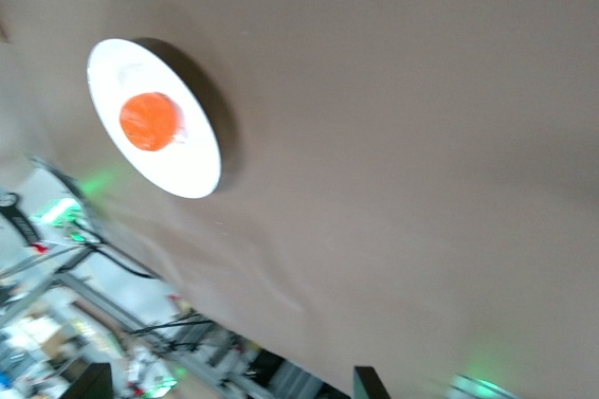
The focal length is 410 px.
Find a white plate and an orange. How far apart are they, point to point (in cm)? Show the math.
White plate: at (123, 70), depth ≈ 51.0 cm
Orange: at (148, 118), depth ≈ 49.2 cm
Difference in the image plane ≈ 7.5 cm
Depth difference = 51.0 - 49.2 = 1.8 cm
Total distance = √(difference in the image plane² + depth difference²) = √(7.5² + 1.8²) = 7.7 cm
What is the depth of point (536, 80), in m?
0.28
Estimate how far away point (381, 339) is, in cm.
58.2
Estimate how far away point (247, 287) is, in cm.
72.5
